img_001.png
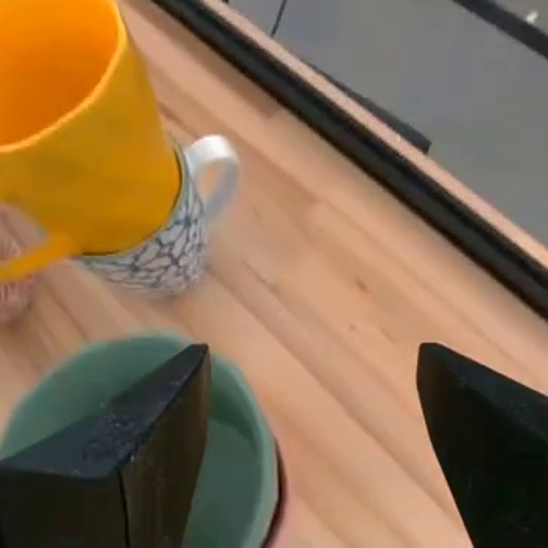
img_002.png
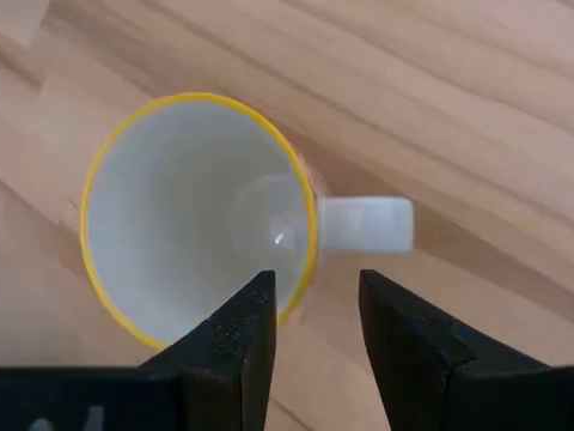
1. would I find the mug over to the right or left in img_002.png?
left
